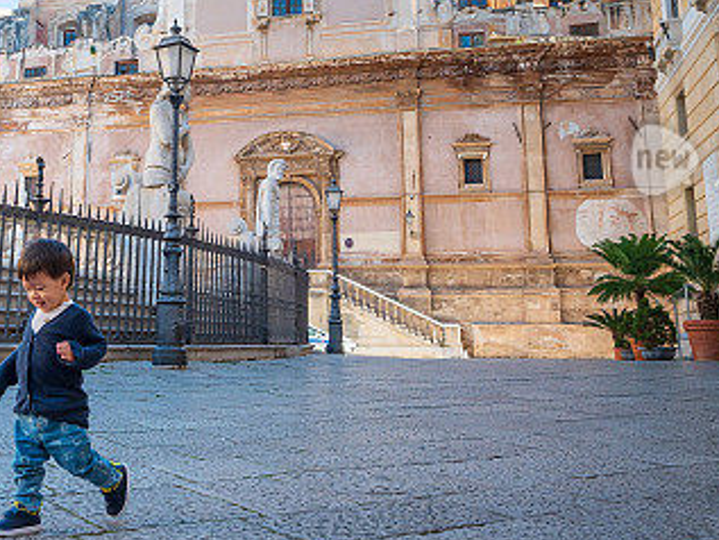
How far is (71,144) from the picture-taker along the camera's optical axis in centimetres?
2986

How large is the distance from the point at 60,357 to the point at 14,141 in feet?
99.3

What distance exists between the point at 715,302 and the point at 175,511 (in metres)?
13.7

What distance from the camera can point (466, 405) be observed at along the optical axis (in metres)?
6.28

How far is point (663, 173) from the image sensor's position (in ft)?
84.9

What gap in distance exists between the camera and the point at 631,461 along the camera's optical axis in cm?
382

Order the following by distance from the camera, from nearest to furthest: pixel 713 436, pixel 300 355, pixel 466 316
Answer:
pixel 713 436 → pixel 300 355 → pixel 466 316

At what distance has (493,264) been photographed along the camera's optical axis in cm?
2708

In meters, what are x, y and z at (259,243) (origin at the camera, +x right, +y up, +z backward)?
(-1.91, 0.51, -17.21)

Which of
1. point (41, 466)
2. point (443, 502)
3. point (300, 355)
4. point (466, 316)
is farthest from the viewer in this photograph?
point (466, 316)

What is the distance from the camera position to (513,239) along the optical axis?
27516mm

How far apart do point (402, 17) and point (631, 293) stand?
14.8 m

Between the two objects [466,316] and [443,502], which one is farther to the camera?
[466,316]

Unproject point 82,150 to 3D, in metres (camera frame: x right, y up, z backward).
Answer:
(-9.31, 3.98, -29.75)

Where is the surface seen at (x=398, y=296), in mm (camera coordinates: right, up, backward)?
(964, -653, -26573)

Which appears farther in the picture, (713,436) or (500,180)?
(500,180)

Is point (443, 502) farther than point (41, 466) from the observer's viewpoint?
Yes

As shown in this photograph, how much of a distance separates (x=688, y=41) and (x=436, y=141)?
1065cm

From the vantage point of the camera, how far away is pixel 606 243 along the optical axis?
59.0ft

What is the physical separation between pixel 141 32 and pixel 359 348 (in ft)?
50.6

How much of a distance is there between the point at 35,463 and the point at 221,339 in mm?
10553

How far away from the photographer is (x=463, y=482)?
3.28m

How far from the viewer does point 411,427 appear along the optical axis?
4.86 m
